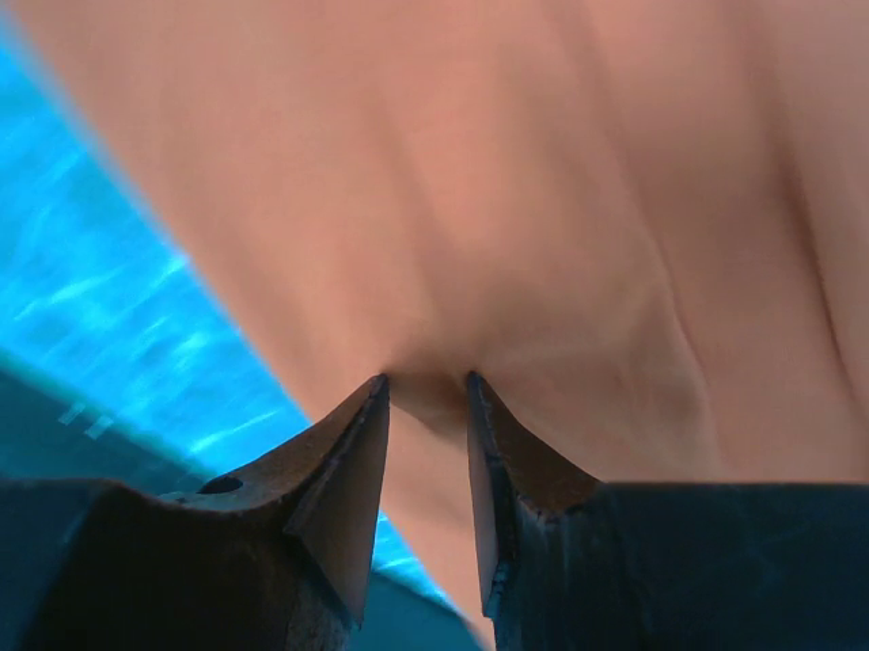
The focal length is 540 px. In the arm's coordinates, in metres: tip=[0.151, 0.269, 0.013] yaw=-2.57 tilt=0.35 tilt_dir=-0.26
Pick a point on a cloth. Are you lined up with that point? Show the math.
Cloth: at (595, 204)
Going straight down, the gripper lands at: (431, 376)
Error right in the image ≈ 0.037 m
Error up in the image ≈ 0.056 m
Image right, in the arm's axes = (cos(yaw), sin(yaw)) = (cos(-2.57), sin(-2.57)) = (-0.841, -0.541)
Image up, in the arm's axes = (-sin(yaw), cos(yaw)) = (0.541, -0.841)
Move = error right × image right + error up × image up = 0.037 × (-0.841, -0.541) + 0.056 × (0.541, -0.841) = (-0.001, -0.067) m
New position = tip + move = (0.151, 0.269) + (-0.001, -0.067) = (0.150, 0.202) m
Distance to move = √((-0.001)² + (-0.067)²) = 0.067 m
Lined up (within 0.02 m)? 0.067 ≥ 0.02, so no
